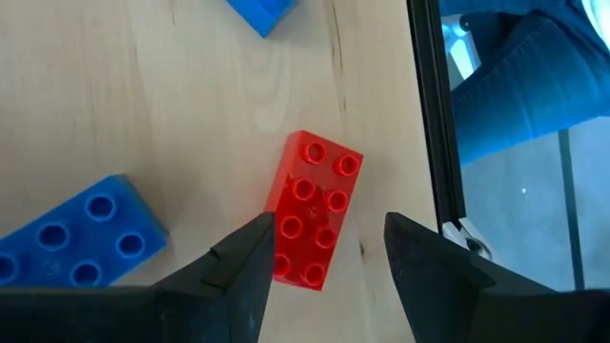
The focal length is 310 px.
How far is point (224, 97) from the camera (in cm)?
13.3
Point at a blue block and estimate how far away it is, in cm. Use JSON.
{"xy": [72, 237], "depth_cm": 10.0}
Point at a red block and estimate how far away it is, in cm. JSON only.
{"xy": [315, 210], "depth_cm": 13.0}
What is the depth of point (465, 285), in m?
0.06
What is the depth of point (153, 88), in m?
0.12
